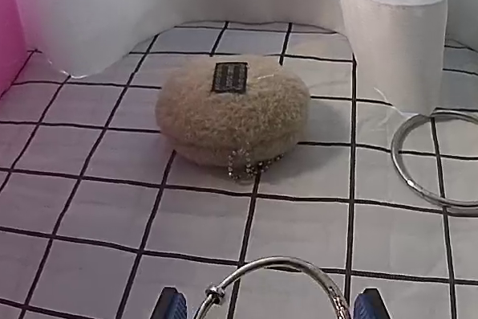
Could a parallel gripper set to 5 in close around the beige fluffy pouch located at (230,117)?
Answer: Yes.
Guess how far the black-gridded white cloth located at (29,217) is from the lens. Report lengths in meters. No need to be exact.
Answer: I'd estimate 0.23 m.
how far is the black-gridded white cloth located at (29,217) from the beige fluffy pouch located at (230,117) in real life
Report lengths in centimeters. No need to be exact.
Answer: Looks like 12 cm.
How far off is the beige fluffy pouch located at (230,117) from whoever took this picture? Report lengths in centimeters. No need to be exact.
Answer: 23 cm.
